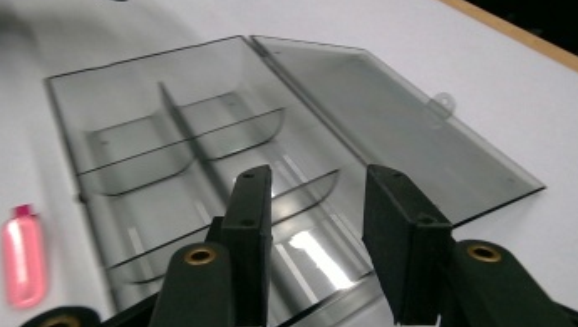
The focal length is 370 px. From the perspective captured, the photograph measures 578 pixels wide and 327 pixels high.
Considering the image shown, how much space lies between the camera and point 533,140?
10.69 inches

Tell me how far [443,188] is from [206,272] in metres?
0.20

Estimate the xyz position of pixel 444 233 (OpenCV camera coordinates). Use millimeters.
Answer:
(30, 14, 71)

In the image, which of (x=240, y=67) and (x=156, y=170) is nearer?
(x=156, y=170)

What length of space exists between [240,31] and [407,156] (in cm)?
19.8

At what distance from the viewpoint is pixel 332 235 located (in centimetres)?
19.7

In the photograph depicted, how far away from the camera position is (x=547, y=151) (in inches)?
10.41

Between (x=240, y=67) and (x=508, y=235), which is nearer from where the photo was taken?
(x=508, y=235)

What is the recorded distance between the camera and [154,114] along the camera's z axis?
25.1 cm

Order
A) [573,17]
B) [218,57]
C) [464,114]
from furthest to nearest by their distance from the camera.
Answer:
1. [573,17]
2. [464,114]
3. [218,57]

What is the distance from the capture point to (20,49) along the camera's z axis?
0.29 metres

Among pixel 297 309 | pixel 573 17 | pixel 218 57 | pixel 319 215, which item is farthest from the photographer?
pixel 573 17

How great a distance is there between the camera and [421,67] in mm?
326

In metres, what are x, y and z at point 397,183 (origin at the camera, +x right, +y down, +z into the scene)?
(0.026, 0.005, 0.088)

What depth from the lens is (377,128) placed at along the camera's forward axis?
0.27 meters

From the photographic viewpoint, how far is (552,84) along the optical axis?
325 millimetres

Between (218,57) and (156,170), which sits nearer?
(156,170)

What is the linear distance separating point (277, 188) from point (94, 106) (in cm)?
12.4

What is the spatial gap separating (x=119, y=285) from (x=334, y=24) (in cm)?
30.6

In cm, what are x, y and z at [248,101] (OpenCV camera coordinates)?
(-2.9, -4.5, 26.7)

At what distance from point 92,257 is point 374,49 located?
0.28 m

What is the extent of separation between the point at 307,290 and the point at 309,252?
0.02m

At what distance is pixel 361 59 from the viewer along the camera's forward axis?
326 millimetres
